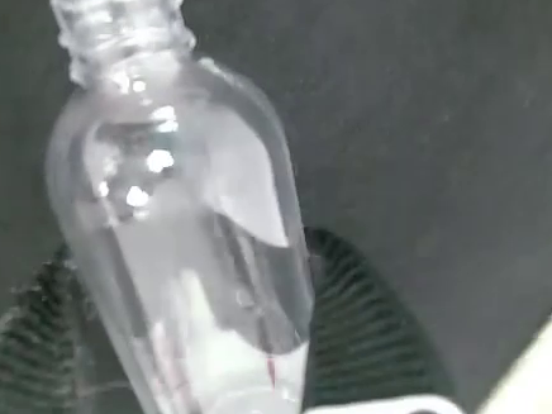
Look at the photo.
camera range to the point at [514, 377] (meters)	0.18
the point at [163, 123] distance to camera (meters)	0.10
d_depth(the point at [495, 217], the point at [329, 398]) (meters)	0.06
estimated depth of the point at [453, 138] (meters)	0.13
